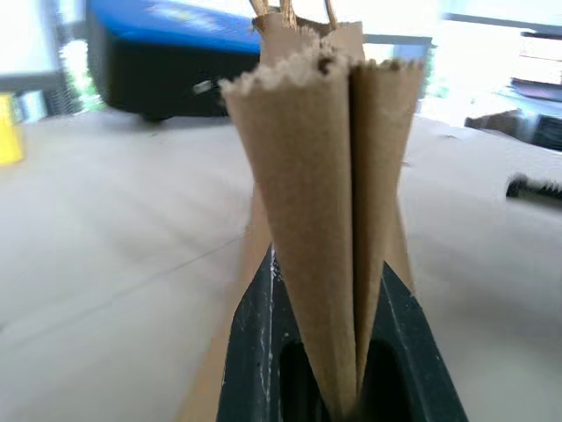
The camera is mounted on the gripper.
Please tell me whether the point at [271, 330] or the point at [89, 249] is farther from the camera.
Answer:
point at [89, 249]
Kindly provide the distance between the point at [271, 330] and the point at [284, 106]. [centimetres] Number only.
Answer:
3.8
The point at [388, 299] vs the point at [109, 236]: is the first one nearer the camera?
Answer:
yep
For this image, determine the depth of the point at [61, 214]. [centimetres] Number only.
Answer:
27.6
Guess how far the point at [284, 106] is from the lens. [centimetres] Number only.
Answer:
4.2
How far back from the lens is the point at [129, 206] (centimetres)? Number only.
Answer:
29.6
